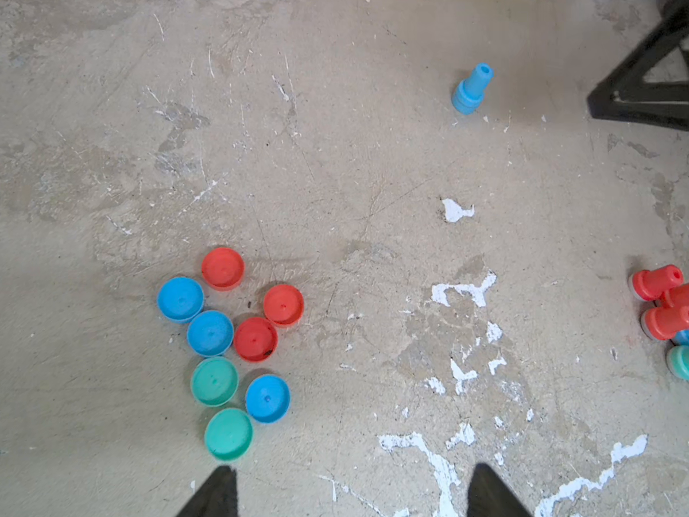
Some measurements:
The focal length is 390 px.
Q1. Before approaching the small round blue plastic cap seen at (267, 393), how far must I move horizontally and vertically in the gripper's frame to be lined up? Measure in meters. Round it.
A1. 0.05 meters to the left and 0.08 meters down.

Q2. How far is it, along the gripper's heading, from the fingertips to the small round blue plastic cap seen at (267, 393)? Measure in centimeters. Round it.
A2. 11 centimeters.

